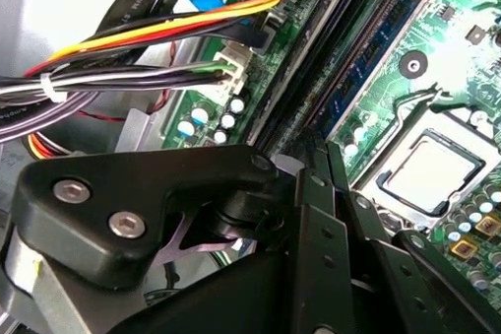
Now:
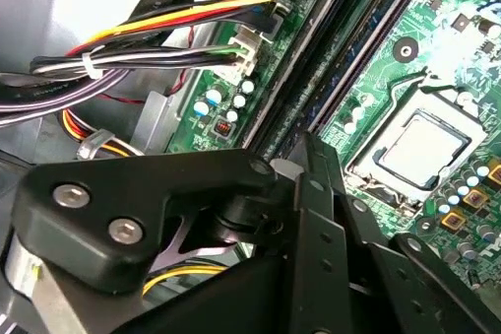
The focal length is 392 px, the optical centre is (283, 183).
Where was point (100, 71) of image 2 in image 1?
[64, 94]
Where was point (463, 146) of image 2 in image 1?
[476, 169]
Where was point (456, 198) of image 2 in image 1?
[467, 225]
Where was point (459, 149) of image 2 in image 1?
[471, 172]
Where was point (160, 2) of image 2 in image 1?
[130, 15]
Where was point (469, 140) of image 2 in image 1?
[482, 163]
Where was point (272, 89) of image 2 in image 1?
[264, 108]
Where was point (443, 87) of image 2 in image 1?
[454, 105]
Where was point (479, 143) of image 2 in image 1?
[494, 166]
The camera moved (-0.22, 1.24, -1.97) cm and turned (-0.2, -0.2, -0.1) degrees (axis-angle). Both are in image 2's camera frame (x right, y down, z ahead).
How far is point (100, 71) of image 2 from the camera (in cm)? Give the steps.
Match in image 1: (64, 94)
Lens distortion: small
Without the rotation = (64, 94) rotated by (0.2, 0.2, 0.1) degrees = (66, 92)
Shift in x = 66 - 100 = -34 px
Pixels from centre = 66 - 283 = -217 px
Depth = (focal length * move right - pixels from centre * move ahead) / shift = (392 * (-0.22) - (-217) * (-1.97)) / (-34) = (-86.24 - 427.49) / (-34) = -513.73 / (-34) = 15.1 cm
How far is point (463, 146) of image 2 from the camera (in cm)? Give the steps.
Match in image 1: (476, 169)
Lens distortion: small
Without the rotation = (476, 169) rotated by (0.2, 0.2, 0.1) degrees = (478, 168)
Shift in y = 168 - 146 = 22 px
Pixels from centre = 168 - 183 = -15 px
Depth = (focal length * move down - pixels from centre * move ahead) / shift = (392 * 1.24 - (-15) * (-1.97)) / 22 = (486.08 - 29.55) / 22 = 456.53 / 22 = 20.8 cm
